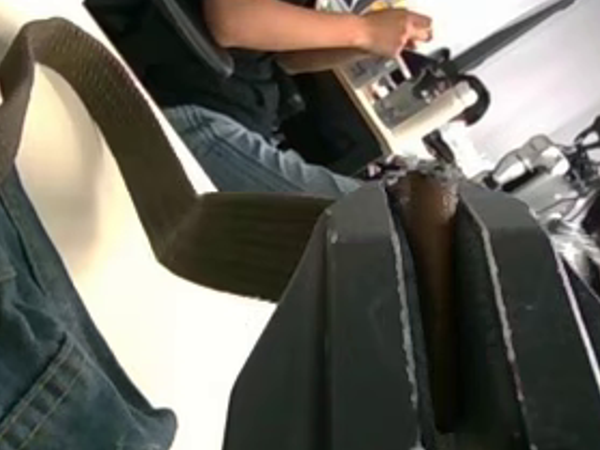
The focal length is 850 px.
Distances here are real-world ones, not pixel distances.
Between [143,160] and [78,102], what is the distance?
0.169 feet

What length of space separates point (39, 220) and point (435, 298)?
294 mm

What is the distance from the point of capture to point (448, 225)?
88 mm

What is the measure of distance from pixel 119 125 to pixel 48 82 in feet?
0.144

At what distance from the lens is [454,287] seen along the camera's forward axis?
83 millimetres

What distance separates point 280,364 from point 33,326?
0.793 feet

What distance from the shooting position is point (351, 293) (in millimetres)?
73

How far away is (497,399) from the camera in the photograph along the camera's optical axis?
6.5 cm

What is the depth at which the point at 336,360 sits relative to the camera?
0.218ft

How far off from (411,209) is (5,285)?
22.6 cm

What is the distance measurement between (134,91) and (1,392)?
0.776ft

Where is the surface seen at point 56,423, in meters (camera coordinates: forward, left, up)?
(0.279, 0.076, -0.062)

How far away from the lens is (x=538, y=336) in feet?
0.223

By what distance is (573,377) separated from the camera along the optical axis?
0.065m

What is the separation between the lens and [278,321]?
0.076 meters

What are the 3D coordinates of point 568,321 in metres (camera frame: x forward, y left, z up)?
(0.069, -0.022, -0.008)

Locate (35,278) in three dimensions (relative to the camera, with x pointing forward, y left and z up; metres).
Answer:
(0.330, 0.099, -0.020)

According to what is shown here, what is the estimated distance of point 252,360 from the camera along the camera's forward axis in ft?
0.239
